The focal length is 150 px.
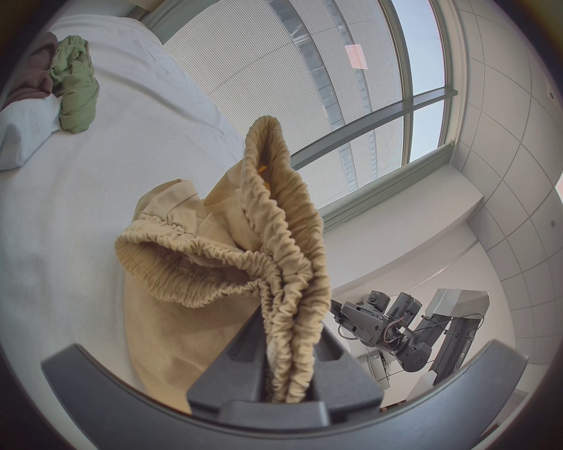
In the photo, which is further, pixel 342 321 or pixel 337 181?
pixel 337 181

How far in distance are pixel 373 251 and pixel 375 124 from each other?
142.2cm

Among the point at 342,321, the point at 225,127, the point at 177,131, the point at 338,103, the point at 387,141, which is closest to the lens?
the point at 342,321

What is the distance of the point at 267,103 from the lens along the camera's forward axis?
942 mm

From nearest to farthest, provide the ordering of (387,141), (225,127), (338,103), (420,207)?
(225,127), (338,103), (387,141), (420,207)

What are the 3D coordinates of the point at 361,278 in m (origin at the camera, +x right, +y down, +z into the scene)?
(1.003, 0.674, 1.726)

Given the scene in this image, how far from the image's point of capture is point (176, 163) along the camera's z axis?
274 mm

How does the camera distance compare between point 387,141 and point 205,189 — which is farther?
point 387,141

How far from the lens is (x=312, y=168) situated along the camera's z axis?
4.626 ft

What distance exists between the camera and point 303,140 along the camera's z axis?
127.1cm

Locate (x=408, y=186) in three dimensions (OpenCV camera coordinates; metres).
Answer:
(1.801, -0.546, 1.735)

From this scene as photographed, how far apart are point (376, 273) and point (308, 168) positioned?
5.311 ft

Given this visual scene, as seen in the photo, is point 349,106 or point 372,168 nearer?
point 349,106

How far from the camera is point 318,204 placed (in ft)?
5.867

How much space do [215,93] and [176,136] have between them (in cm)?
83.6

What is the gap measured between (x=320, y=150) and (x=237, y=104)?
77.3cm

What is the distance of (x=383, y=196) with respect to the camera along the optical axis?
1773 mm

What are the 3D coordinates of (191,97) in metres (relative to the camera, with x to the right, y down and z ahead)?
(-0.373, -0.524, 0.450)

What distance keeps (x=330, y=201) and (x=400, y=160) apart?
1137 mm

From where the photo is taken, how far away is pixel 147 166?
200mm

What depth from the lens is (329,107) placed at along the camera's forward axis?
1056 millimetres

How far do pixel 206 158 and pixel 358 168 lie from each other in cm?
160.9

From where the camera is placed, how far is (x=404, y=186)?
1704 millimetres
